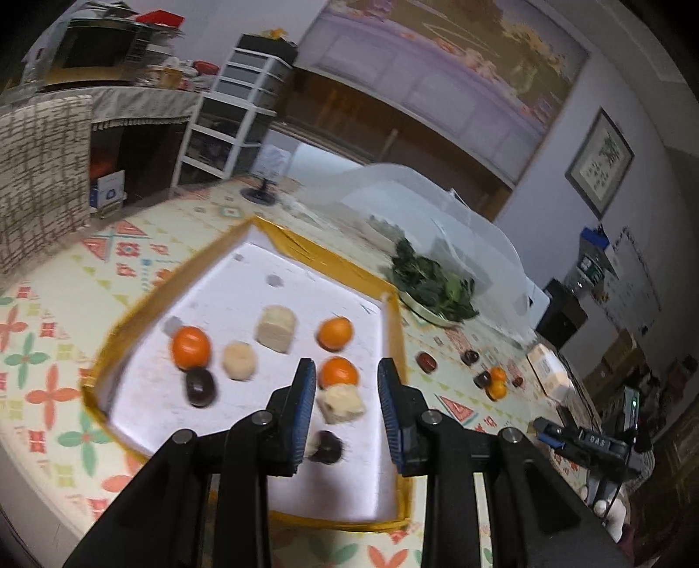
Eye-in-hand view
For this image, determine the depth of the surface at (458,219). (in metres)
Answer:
0.61 metres or so.
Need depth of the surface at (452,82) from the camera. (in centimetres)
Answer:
104 centimetres, roughly.
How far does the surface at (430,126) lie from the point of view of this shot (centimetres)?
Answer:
119 centimetres from the camera.
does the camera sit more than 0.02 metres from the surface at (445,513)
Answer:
yes
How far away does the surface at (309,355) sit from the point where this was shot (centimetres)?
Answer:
Roughly 26 centimetres from the viewpoint.
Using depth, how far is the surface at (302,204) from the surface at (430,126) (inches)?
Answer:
The distance is about 44 inches.
